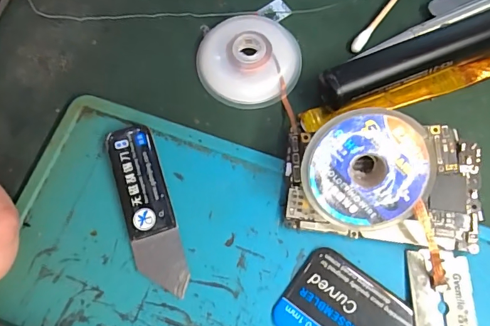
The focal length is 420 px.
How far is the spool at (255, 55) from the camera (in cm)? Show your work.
Endpoints: (195, 60), (302, 60)
Actual span ≈ 4.6 cm
Span in the image = 302 - 195 = 107 px
Depth = focal length · actual span / span in the image = 420 · 4.6 / 107 = 18.1 cm
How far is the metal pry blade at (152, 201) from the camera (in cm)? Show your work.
Endpoints: (132, 125), (174, 296)
Actual span ≈ 6.8 cm
Span in the image = √((174 - 132)² + (296 - 125)²) = 176 px
Depth = focal length · actual span / span in the image = 420 · 6.8 / 176 = 16.2 cm
